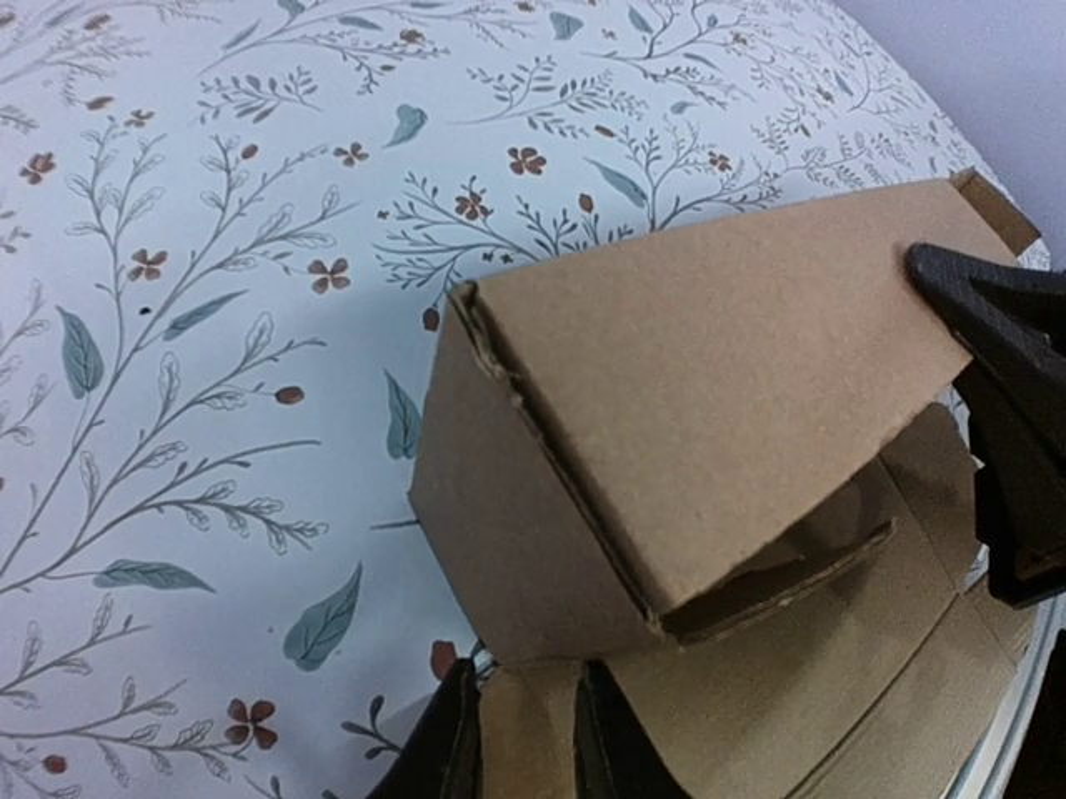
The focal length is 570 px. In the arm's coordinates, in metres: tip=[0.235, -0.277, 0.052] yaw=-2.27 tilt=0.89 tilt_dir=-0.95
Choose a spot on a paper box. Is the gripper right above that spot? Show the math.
Paper box: at (717, 383)
Going straight down, the gripper lands at: (470, 665)
Offset right in the image ≈ 0.013 m
Offset up in the image ≈ 0.042 m
Image right, in the arm's axes = (cos(yaw), sin(yaw)) = (cos(-2.27), sin(-2.27)) = (-0.644, -0.765)
Image up, in the arm's axes = (-sin(yaw), cos(yaw)) = (0.765, -0.644)
Move = offset right · image right + offset up · image up = 0.013 · (-0.644, -0.765) + 0.042 · (0.765, -0.644) = (0.024, -0.037) m
Target = tip + move = (0.235, -0.277) + (0.024, -0.037) = (0.259, -0.314) m
Length of the move = √(0.024² + (-0.037)²) = 0.044 m
Lined up (within 0.02 m)? 0.044 ≥ 0.02, so no
